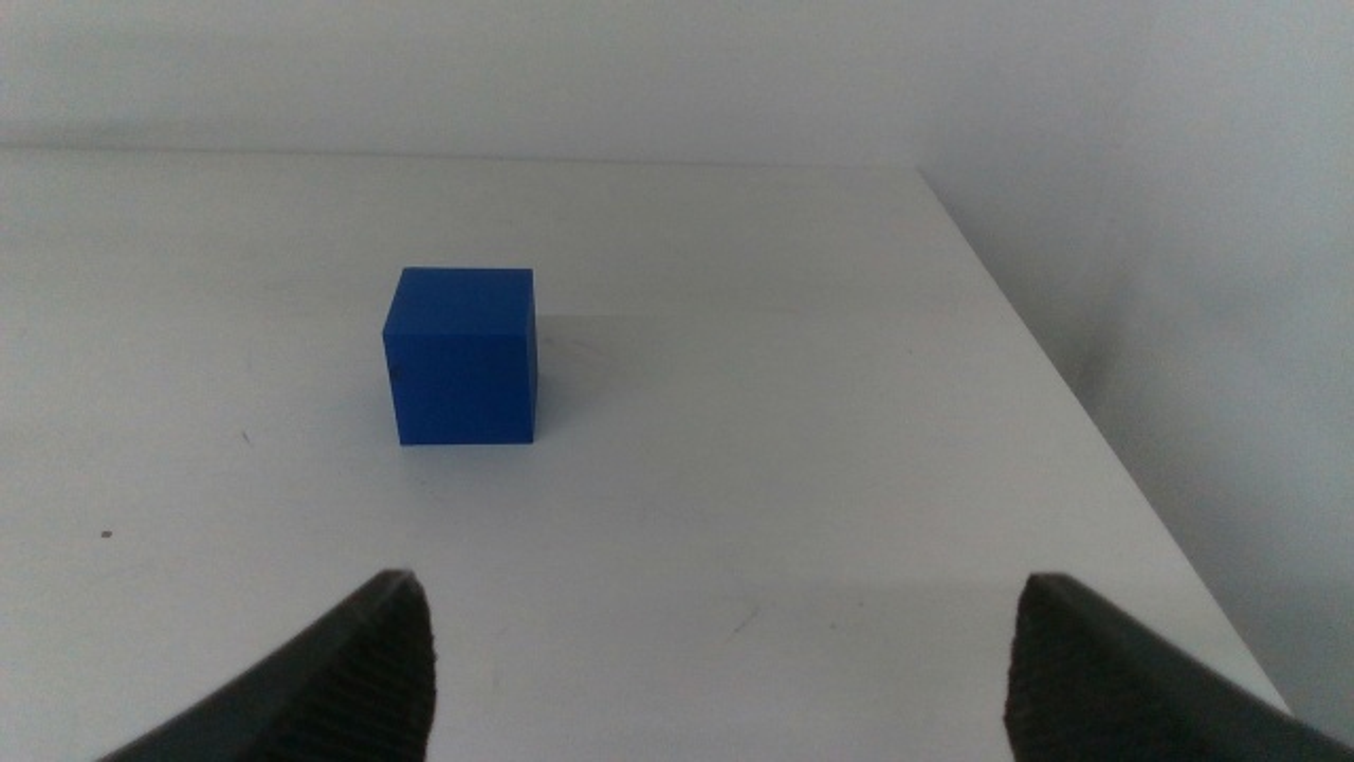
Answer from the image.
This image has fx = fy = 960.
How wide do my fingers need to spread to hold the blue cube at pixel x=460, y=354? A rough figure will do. My estimate is 5cm.
